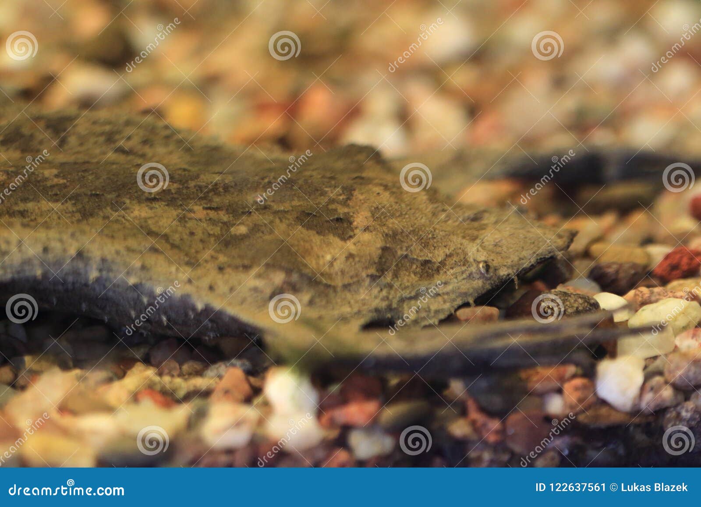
Q: Give the depth of the white pebble at <229, 425> relative to the camera.
A: 121 millimetres.
Q: Give the depth of the tan pebble at <56, 451> relative to the camera.
A: 118 millimetres.
Q: Give the depth of the brown pebble at <650, 296> relative to the camera.
A: 140 millimetres.
Q: Give the depth of the gravel pebble at <617, 276> relative to the camera.
A: 148 millimetres.
Q: Please tell me how long the gravel pebble at <617, 276> is.
A: 11 millimetres.
Q: Find the real distance, not the image one, between the white pebble at <229, 425> and the tan pebble at <56, 451>.
A: 26 millimetres.
